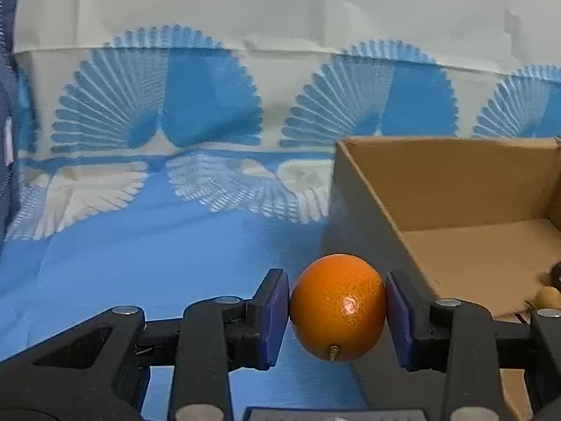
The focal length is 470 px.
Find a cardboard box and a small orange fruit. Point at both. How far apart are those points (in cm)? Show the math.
Cardboard box: at (477, 219), depth: about 49.8 cm
Small orange fruit: at (337, 299), depth: about 13.9 cm
Offset across the image: about 15.2 cm
Depth offset = 49.8 - 13.9 = 35.9 cm
Distance = sqrt(offset across the image^2 + depth offset^2) = sqrt(15.2^2 + 35.9^2) = 39.0 cm
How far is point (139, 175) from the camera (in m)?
0.553
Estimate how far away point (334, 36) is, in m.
0.604
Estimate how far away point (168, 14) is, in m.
0.523
